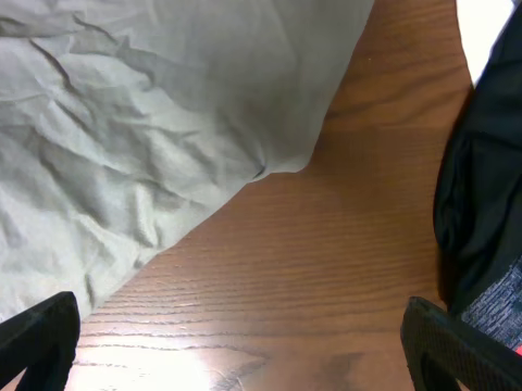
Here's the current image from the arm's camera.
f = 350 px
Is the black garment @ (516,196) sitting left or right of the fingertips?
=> right
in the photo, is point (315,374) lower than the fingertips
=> yes
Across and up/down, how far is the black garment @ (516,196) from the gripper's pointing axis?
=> 200 mm right, 36 mm down
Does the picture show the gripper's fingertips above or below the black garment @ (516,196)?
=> below
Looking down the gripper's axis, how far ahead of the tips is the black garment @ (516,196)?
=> 161 mm
